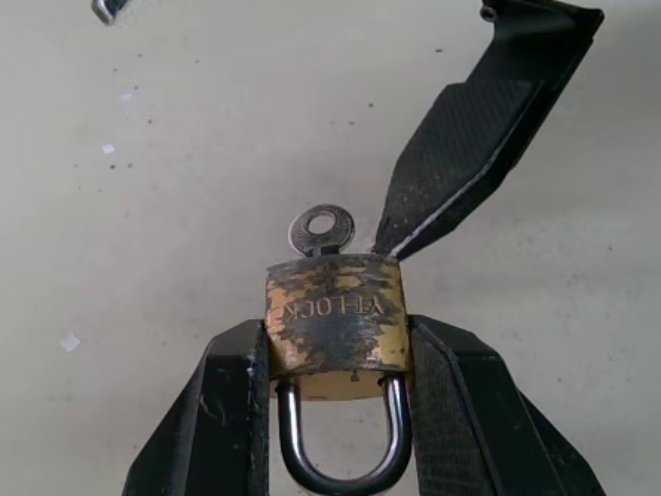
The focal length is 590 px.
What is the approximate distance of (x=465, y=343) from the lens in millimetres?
84

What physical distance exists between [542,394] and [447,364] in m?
0.100

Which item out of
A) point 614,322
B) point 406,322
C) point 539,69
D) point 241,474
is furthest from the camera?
point 614,322

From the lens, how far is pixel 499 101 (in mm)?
130

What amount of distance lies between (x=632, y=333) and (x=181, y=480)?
158 mm

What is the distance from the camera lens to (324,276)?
96mm

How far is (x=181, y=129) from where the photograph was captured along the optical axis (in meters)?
0.239

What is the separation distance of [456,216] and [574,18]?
0.054 metres

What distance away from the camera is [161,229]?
0.663 feet

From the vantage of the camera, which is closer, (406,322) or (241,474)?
(241,474)

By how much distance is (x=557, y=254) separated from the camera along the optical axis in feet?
0.650

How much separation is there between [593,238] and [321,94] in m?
0.123

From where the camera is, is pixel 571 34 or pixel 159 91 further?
pixel 159 91

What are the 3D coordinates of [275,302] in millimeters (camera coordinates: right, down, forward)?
(-9, 9, 97)

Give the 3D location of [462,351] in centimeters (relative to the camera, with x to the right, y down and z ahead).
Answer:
(1.8, 1.4, 8.1)

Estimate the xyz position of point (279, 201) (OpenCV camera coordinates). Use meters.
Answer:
(-0.018, -0.017, 0.213)

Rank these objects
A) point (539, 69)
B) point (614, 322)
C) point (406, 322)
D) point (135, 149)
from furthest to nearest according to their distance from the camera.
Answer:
point (135, 149) → point (614, 322) → point (539, 69) → point (406, 322)

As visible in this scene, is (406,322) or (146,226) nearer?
(406,322)

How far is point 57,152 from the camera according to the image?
22.8 cm

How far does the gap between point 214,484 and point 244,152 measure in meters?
0.183

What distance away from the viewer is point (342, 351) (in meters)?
0.088

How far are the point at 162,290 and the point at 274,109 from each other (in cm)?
10.1

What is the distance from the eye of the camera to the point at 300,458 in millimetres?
87
